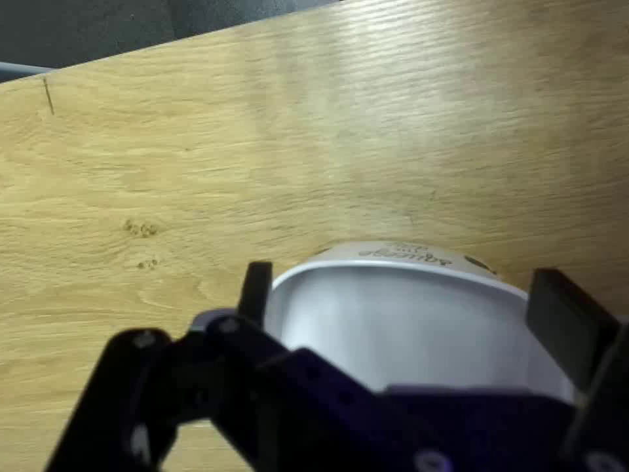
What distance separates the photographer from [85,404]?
3.48 inches

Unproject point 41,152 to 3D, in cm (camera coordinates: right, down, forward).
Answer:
(-19.5, -6.0, 33.9)

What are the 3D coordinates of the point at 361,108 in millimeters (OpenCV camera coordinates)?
(28, -77, 291)

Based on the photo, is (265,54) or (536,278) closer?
(536,278)

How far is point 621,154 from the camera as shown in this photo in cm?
27.2

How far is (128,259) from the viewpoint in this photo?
346 mm

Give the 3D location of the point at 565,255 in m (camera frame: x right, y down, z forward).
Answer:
(0.149, 0.011, 0.290)

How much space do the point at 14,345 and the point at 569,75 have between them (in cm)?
43.8

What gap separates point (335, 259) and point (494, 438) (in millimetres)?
176

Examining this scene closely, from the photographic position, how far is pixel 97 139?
1.077 ft

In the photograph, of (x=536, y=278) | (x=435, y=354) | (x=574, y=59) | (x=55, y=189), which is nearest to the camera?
(x=536, y=278)

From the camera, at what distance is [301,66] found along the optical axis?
0.292 meters

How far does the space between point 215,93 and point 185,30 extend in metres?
0.969

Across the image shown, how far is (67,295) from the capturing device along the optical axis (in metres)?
0.363

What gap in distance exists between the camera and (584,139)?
27.3cm

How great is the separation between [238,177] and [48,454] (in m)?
0.301

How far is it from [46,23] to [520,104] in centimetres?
132.5

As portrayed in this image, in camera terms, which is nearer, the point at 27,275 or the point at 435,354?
the point at 435,354

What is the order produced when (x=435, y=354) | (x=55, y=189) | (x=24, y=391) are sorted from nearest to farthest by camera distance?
1. (x=435, y=354)
2. (x=55, y=189)
3. (x=24, y=391)

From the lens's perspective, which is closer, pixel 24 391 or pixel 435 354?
pixel 435 354

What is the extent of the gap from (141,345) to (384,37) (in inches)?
9.34

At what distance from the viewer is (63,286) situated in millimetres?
362

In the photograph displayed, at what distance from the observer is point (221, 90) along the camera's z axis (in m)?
0.305
